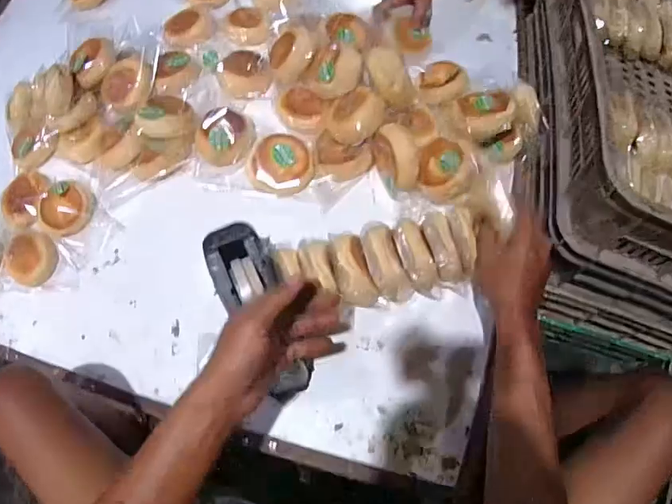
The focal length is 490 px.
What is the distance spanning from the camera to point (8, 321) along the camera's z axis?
0.625m

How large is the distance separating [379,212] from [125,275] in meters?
0.373

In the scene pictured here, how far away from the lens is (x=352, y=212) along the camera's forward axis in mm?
680

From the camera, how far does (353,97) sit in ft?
2.168

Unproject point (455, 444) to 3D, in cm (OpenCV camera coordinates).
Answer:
(15.7, 23.4, 56.9)

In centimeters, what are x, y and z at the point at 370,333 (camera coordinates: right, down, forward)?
(4.5, 10.4, 62.9)

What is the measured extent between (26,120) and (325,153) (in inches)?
19.75

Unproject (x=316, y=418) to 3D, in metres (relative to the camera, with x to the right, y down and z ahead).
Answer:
(-0.021, 0.208, 0.590)

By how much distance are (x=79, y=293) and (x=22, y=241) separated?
0.129m

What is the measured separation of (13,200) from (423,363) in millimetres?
668

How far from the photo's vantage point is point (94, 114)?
72.2 centimetres

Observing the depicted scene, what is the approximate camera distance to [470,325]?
0.626m

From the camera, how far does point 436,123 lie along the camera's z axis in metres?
0.708

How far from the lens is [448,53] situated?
32.92 inches

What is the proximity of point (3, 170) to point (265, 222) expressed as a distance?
0.511 m

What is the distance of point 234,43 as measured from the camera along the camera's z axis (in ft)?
2.588

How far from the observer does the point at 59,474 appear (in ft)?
1.400
